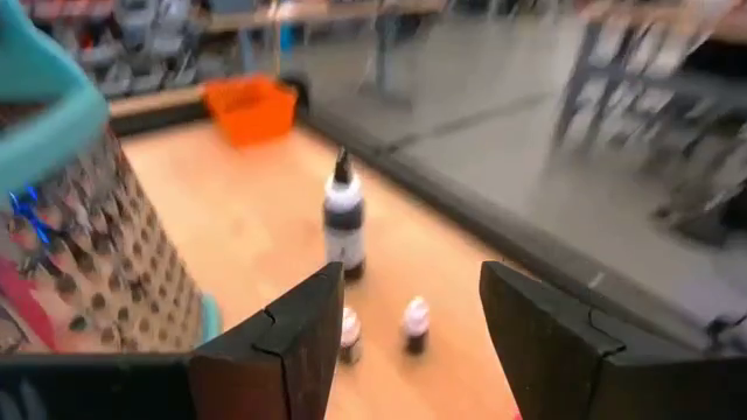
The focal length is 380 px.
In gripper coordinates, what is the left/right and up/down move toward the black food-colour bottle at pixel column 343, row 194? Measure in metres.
left by 0.036 metres, down by 0.034 metres
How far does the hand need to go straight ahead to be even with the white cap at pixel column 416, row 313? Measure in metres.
roughly 0.140 metres
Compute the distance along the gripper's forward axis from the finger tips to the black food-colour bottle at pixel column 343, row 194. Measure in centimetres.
roughly 18.4 centimetres
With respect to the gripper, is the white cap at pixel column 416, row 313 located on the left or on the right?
right
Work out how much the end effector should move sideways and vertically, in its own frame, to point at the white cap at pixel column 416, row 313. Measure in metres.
right by 0.018 metres, down by 0.112 metres
